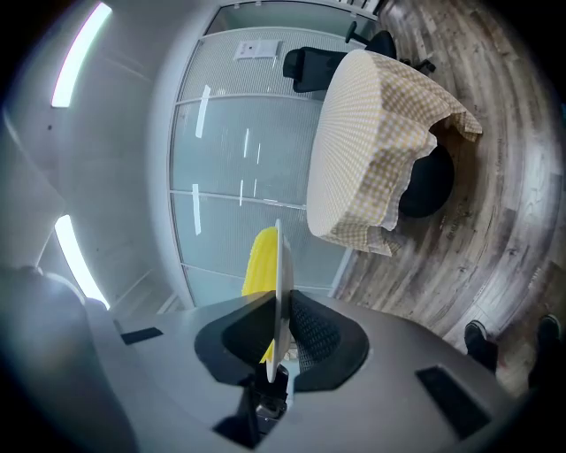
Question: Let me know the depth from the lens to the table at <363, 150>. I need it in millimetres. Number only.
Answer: 288

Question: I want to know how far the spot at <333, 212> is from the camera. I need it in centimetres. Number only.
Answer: 46.2

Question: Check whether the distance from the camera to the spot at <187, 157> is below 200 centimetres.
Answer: Yes.

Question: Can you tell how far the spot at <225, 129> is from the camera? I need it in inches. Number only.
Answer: 44.1

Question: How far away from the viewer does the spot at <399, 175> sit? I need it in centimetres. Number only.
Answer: 26.3

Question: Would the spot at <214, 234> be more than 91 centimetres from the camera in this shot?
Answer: Yes.

